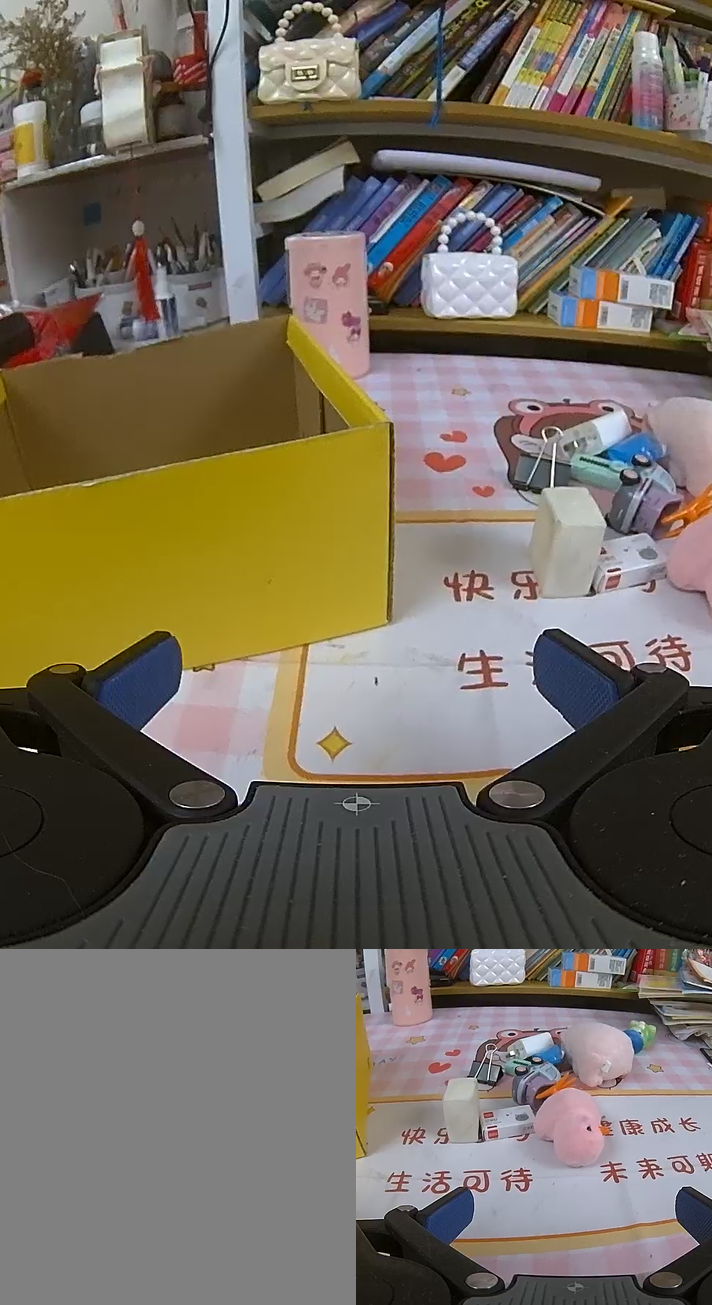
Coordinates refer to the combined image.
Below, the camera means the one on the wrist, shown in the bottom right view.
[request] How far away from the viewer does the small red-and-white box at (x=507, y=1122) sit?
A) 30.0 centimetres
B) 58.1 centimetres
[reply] A) 30.0 centimetres
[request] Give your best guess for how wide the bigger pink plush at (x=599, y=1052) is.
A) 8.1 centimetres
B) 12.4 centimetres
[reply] A) 8.1 centimetres
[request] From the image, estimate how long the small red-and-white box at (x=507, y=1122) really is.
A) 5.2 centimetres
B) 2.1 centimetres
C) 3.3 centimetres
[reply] A) 5.2 centimetres
